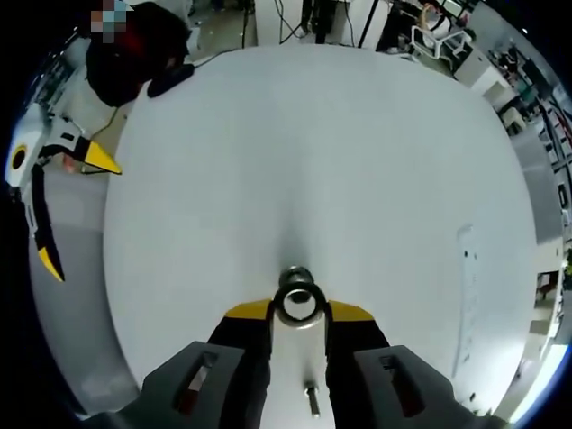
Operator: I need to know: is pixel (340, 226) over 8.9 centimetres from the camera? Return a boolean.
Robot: true
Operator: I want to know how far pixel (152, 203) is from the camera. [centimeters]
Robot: ~21.6 centimetres
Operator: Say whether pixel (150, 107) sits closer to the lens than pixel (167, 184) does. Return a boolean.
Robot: false
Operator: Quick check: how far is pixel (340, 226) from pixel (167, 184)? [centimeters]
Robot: ~23.0 centimetres
